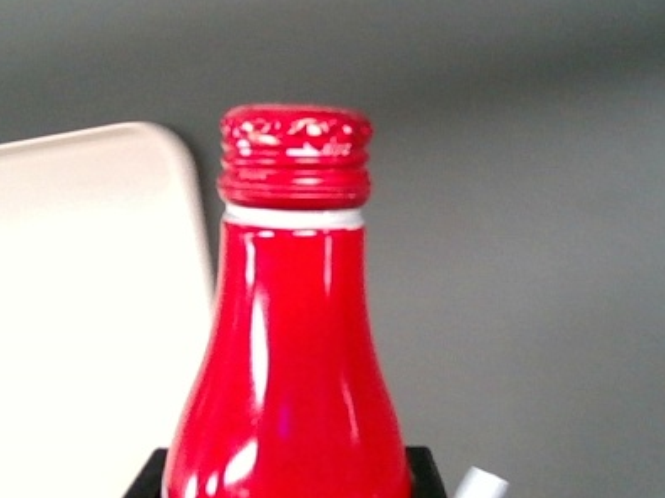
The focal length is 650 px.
[request] Is point <485, 308> at a shallower depth than the coke bottle near <288, 407>? Reply YES or NO.
[reply] NO
[request] How much distance separates the camera from point <398, 241>?
[reply] roughly 40.0 cm
[request] Report the depth value at point <22, 450>.
[reply] roughly 41.1 cm
[request] What's the range from the camera to point <399, 86>?
[reply] roughly 39.7 cm
[request] Point <127, 453> — depth?
[reply] roughly 40.8 cm
